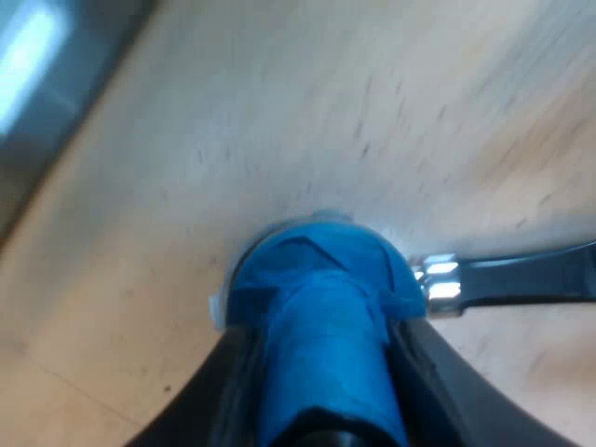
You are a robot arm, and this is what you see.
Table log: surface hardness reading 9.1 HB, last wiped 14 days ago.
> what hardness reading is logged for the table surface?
9.1 HB
> need distance the wooden table at pixel (x=372, y=112) to pixel (x=92, y=136)
Report lengths in mm.
121 mm
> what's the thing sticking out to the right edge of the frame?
black handle with a shiny metal collar
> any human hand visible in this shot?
No, none visible
> Identify whichever of the blue tamper at pixel (x=321, y=307) and the wooden table at pixel (x=372, y=112) lies farther from the camera.
the wooden table
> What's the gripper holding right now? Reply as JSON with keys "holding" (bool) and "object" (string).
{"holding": true, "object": "blue object with a round base"}
